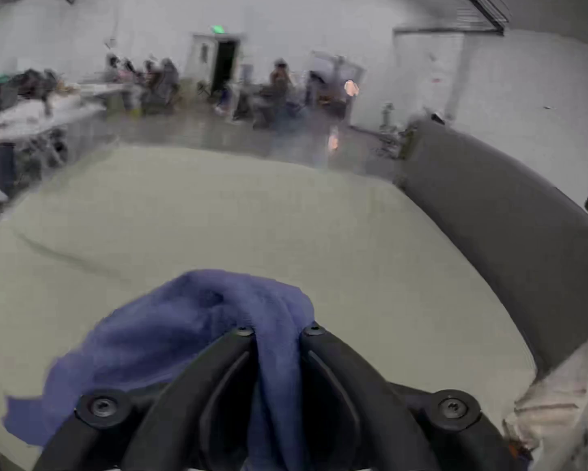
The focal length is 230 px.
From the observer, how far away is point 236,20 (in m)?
4.28

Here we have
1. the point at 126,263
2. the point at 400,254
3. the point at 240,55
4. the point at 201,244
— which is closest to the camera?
the point at 126,263

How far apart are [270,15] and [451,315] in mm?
7310

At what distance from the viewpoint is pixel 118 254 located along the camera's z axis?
1.590ft

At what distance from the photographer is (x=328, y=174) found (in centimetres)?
131.8

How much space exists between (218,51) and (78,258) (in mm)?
6873

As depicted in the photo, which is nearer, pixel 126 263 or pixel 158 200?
pixel 126 263

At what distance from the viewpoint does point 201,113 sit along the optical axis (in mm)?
4378

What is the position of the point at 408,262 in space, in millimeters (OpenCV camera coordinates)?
(416, 105, 780)

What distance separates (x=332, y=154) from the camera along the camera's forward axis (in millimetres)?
3838

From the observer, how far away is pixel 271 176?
110.7cm

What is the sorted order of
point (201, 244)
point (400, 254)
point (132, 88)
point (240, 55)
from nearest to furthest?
point (201, 244), point (400, 254), point (132, 88), point (240, 55)

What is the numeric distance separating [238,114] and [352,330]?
174.80 inches

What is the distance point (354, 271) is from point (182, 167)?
2.867ft

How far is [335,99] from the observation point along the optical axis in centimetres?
631.1

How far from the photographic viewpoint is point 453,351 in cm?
49.9

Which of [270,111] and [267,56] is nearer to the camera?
[270,111]

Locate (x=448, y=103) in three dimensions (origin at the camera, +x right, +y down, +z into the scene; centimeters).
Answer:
(489.0, -389.4, 536.4)

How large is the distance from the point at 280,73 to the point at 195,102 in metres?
3.30

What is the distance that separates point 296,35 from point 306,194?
654.2 cm

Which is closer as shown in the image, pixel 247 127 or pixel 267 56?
pixel 247 127

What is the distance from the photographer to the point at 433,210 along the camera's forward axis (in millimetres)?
1168

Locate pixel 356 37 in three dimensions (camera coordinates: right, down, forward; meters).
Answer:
(2.014, -5.757, 4.978)
